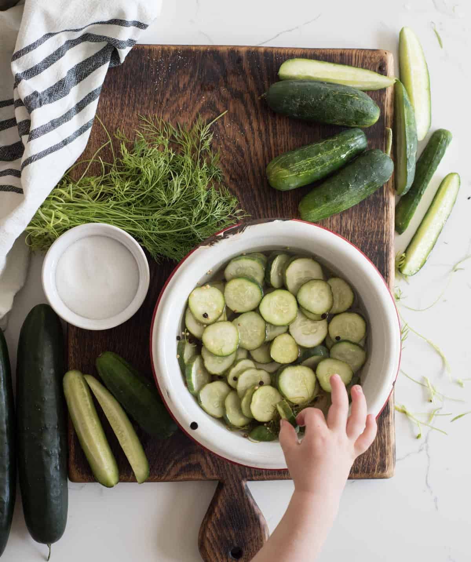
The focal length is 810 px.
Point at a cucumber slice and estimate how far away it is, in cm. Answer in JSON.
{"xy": [333, 74], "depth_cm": 78.0}
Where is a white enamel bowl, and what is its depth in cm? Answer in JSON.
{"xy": [265, 241], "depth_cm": 72.6}
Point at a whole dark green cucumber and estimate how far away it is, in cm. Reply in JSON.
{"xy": [41, 424], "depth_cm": 75.2}
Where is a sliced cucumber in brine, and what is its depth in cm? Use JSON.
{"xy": [301, 273], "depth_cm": 74.4}
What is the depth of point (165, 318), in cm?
70.1
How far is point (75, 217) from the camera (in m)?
0.752
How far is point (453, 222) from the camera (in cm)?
84.7
